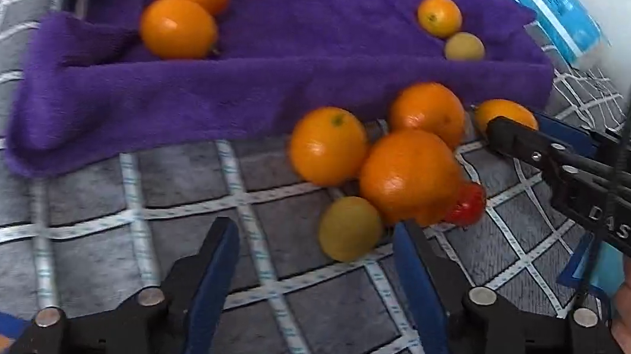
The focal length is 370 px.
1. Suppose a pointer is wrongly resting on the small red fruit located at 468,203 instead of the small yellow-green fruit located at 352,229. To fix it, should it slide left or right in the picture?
left
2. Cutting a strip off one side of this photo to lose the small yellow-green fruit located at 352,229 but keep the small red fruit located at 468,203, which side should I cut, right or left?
left
